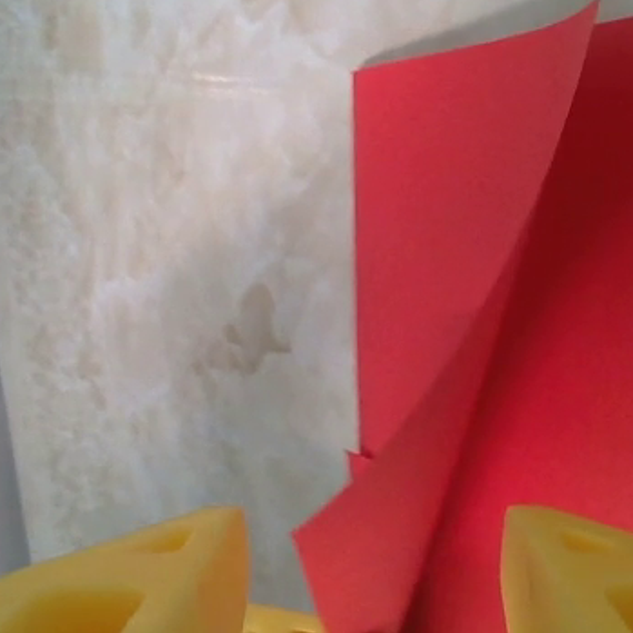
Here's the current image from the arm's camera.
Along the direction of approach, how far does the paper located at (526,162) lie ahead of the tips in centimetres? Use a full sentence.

For the fingertips to be even with the paper located at (526,162), the arm must advance 6.8 cm.

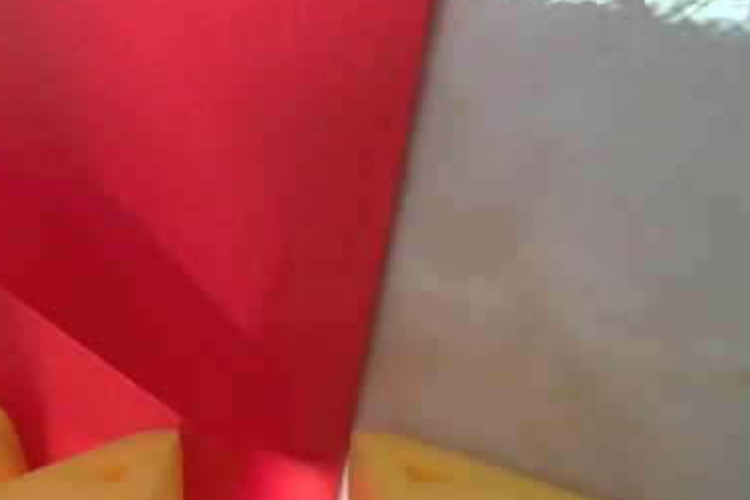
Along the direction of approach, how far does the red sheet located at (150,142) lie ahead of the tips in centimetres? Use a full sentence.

For the fingertips to be even with the red sheet located at (150,142), the arm must advance 2.9 cm.

